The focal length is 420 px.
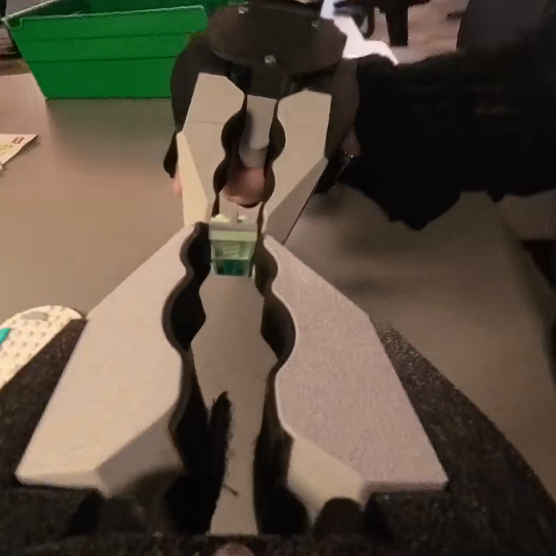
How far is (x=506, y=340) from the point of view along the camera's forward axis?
0.238m

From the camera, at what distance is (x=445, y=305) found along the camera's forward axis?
0.257 meters

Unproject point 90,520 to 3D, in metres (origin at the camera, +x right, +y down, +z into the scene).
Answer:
(-0.028, 0.036, 0.058)

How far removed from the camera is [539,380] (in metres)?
0.220

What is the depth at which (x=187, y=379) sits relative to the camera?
0.078 m

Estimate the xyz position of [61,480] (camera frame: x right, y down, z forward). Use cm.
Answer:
(-3.3, 3.1, 5.9)

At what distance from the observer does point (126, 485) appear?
0.203ft

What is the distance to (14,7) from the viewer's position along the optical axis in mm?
3535

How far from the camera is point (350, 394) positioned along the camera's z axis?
0.079 meters

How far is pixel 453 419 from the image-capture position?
7.7 cm

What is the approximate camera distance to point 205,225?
0.431 ft

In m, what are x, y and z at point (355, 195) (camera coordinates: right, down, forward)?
(0.059, -0.066, 0.347)
